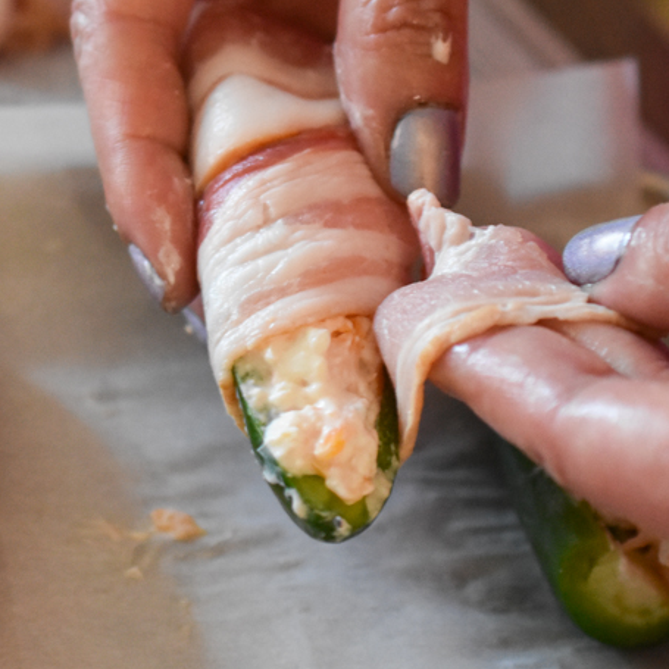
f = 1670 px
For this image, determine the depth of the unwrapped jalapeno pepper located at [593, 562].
0.247 metres

